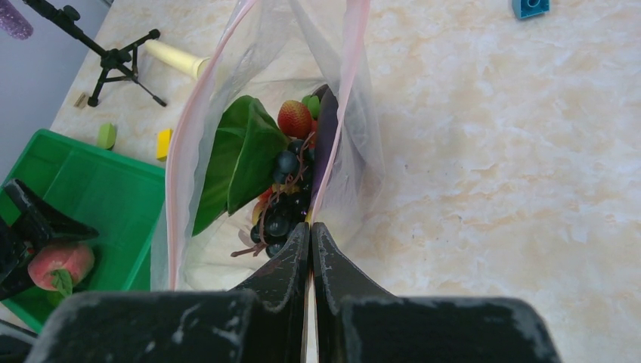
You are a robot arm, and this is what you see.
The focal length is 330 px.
Q: How much distance separates the camera from the spot at pixel (156, 244)?
a: 101.5 cm b: 40.2 cm c: 63.9 cm d: 161.2 cm
A: b
Q: How far back from the lens is the spot at pixel (255, 305)?
a: 5.8 cm b: 3.7 cm
A: b
Q: Need to know how much deeper the spot at pixel (383, 137) is than the spot at pixel (266, 267).
a: 48.4 cm b: 31.7 cm
A: b
Q: Farther one, the spot at pixel (611, 200) or the spot at pixel (474, 131)?
a: the spot at pixel (474, 131) b: the spot at pixel (611, 200)
A: a
Q: Using depth, how far is the spot at pixel (611, 200) from the spot at pixel (474, 131)?
a: 27.1 cm b: 14.2 cm
A: b
